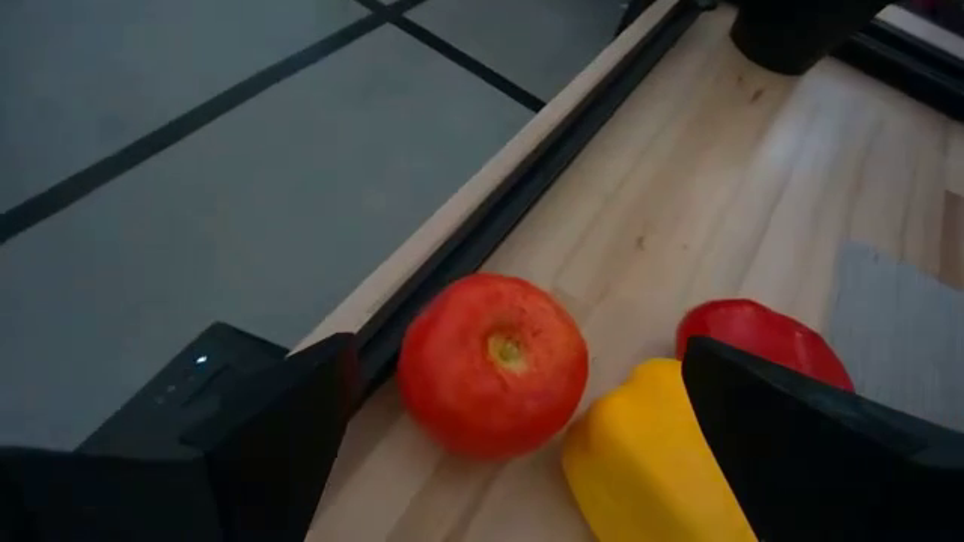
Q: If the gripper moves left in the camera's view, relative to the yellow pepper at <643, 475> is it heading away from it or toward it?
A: away from it
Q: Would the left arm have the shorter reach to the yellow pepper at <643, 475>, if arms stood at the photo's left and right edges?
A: no
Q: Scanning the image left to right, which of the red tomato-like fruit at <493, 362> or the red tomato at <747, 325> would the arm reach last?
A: the red tomato
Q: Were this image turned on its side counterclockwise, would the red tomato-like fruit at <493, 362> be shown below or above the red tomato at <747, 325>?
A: below
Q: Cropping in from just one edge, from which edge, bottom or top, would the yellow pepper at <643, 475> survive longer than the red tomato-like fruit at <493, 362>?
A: top
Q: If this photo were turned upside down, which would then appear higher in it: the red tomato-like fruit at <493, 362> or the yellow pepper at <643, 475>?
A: the yellow pepper
